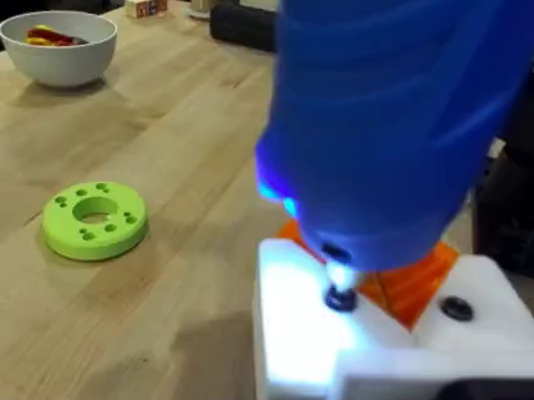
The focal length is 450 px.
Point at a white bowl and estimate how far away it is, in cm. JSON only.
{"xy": [57, 65], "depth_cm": 56.9}
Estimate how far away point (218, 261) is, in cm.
38.8
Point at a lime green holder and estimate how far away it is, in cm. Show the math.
Location: (87, 241)
Opposite edges: (42, 221), (146, 221)
Span in pixels = 146 − 42 = 104 px
Physical span ≈ 8.5 cm
Depth = focal length × physical span ÷ span in pixels = 450 × 8.5 ÷ 104 = 36.8 cm
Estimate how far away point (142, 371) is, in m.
0.30
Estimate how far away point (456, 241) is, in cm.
44.2
